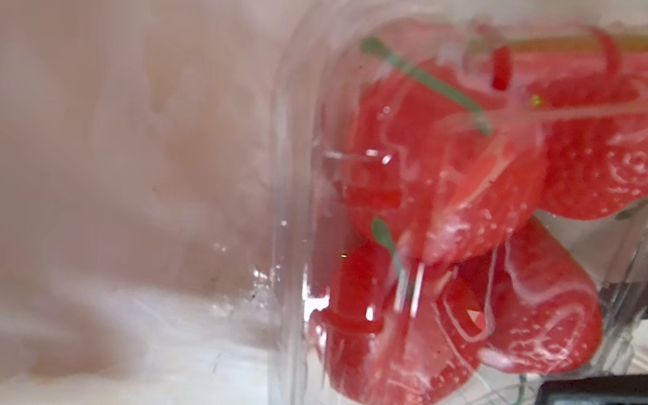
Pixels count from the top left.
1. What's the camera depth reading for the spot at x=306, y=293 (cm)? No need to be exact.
I'd say 12 cm.
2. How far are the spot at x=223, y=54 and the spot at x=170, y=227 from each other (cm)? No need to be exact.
About 4 cm, straight-line.
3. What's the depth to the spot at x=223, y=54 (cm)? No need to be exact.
Roughly 9 cm.
